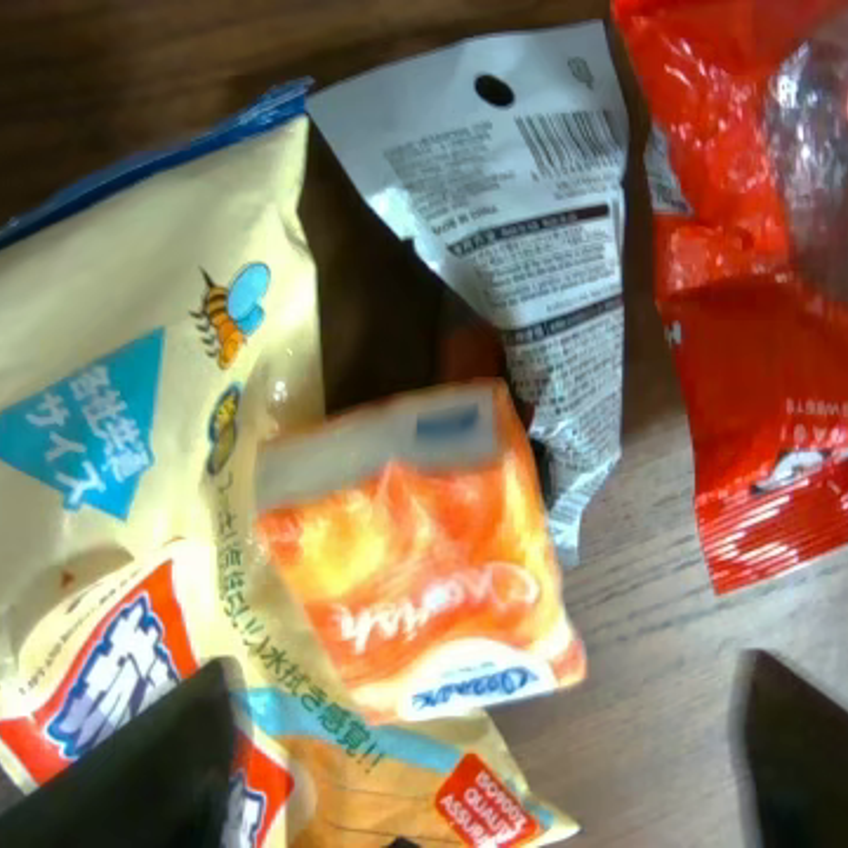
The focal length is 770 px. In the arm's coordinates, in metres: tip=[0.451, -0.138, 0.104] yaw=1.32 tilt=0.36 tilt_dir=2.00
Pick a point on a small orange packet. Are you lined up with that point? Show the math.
Small orange packet: pixel (401, 505)
Going straight down, the gripper lands at: (409, 539)
Gap right in the picture ≈ -0.002 m
Gap up in the picture ≈ 0.007 m
Picture right, in the arm's axes = (cos(yaw), sin(yaw)) = (cos(1.32), sin(1.32)) = (0.248, 0.969)
Picture up, in the arm's axes = (-sin(yaw), cos(yaw)) = (-0.969, 0.248)
Move = gap right * picture right + gap up * picture up = -0.002 * (0.248, 0.969) + 0.007 * (-0.969, 0.248) = (-0.007, 0.000) m
New position = tip + move = (0.451, -0.138) + (-0.007, 0.000) = (0.444, -0.138) m
Distance to move = sqrt((-0.007)^2 + 0.000^2) = 0.007 m
Lined up (within 0.02 m)? 0.007 < 0.02, so yes
